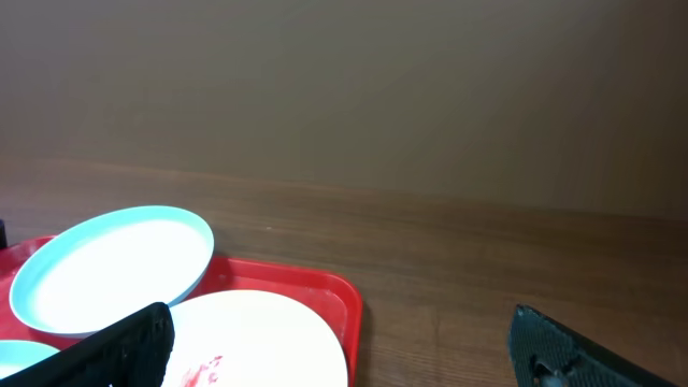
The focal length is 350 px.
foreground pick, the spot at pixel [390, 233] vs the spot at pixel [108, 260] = spot at pixel [108, 260]
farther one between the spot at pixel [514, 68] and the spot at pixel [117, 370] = spot at pixel [514, 68]
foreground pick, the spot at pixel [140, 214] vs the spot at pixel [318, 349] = spot at pixel [318, 349]
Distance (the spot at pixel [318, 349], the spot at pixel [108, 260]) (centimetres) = 27.1
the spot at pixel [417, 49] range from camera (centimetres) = 51.9
